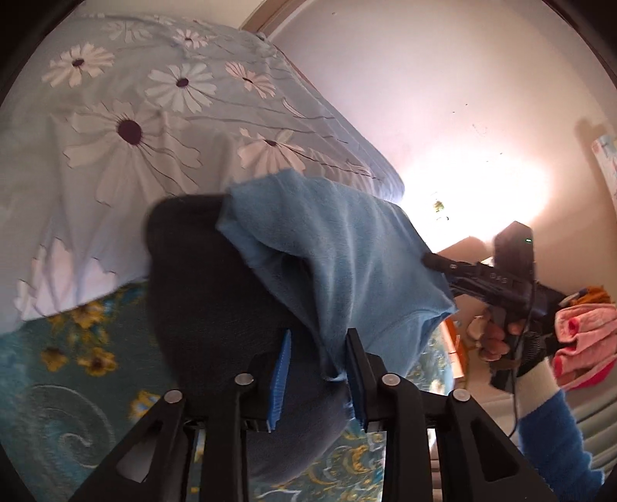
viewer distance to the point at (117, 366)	15.2 centimetres
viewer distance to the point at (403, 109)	121.0 centimetres
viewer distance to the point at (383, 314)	14.5 centimetres
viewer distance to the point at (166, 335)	11.6 centimetres
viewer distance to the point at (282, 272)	13.4 centimetres
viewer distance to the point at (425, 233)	165.5 centimetres
